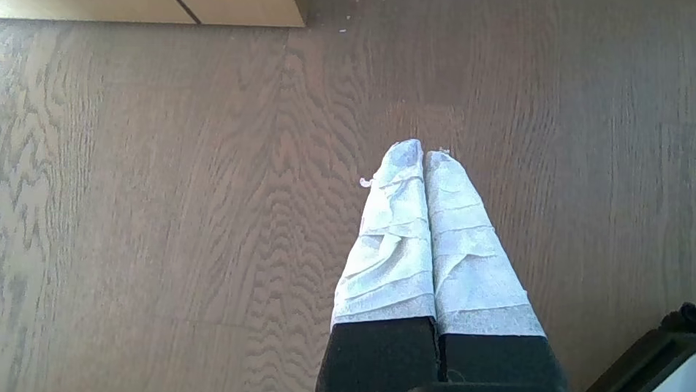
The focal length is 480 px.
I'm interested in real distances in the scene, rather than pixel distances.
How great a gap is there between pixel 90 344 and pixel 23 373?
0.315ft

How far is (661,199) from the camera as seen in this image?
61.4 cm

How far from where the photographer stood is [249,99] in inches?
27.07

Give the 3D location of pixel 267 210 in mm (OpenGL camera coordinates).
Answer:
(-110, -20, -663)

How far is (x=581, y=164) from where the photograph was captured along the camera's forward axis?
2.069 feet

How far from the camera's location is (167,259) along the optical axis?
2.188 feet

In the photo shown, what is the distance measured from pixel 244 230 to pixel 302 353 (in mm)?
180

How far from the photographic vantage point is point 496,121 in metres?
0.650

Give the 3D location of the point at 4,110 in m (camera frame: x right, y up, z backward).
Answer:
(-0.503, 0.127, -0.721)

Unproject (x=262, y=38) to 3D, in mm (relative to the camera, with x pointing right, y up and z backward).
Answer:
(-124, 231, -699)

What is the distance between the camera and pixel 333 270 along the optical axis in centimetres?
64.0

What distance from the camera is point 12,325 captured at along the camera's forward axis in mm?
676

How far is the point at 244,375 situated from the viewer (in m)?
0.636

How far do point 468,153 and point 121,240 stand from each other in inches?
19.33

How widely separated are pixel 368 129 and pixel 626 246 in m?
0.377

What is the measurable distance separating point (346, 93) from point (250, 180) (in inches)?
7.13

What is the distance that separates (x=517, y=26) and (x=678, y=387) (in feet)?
1.635

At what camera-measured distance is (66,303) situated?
26.49 inches
